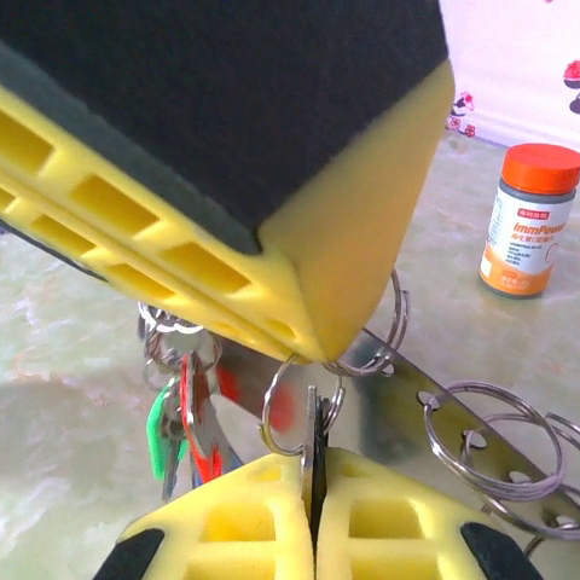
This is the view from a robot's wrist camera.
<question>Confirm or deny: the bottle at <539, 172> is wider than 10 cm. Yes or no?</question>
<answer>No.</answer>
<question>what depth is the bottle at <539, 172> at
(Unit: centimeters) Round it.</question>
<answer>31 cm.</answer>
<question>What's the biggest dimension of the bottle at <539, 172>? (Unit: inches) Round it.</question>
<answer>5 in.</answer>
